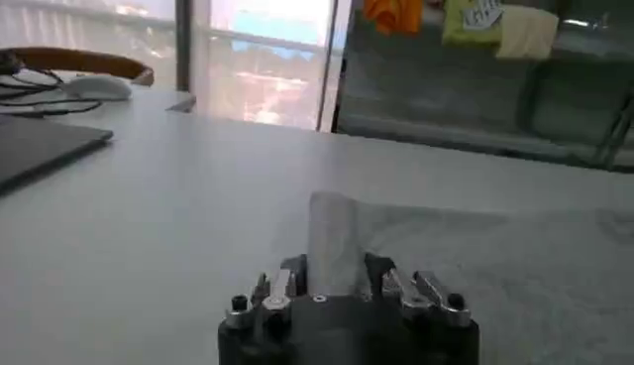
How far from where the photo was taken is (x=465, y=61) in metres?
1.44

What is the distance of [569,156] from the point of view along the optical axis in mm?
1232

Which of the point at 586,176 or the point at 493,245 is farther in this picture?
the point at 586,176

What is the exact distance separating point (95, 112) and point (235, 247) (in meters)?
0.41

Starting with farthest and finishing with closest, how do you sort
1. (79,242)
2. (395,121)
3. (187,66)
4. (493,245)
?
(187,66), (395,121), (493,245), (79,242)

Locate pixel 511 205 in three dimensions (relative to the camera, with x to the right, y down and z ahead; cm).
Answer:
(24.0, 2.4, 40.2)

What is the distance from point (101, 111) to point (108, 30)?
1.42 metres

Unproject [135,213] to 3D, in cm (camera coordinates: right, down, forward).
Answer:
(-14.3, 2.1, 25.5)

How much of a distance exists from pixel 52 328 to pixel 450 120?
140.8cm

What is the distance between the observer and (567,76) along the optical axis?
4.265ft

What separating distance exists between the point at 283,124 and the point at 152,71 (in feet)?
2.11

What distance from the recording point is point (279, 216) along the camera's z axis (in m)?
0.29

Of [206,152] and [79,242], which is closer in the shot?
[79,242]

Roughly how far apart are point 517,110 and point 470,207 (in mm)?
1423

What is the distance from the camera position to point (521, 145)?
1.20m

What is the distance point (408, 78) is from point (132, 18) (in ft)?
4.40

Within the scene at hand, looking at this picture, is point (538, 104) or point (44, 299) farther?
point (538, 104)

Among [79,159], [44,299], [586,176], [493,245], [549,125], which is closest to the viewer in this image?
[44,299]

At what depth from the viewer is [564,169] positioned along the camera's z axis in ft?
2.05

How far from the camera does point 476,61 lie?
1439 millimetres

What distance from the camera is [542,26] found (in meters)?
1.05

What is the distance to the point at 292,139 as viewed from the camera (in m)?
0.52

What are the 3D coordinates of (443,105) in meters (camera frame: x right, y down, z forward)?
(0.581, -0.375, 1.511)
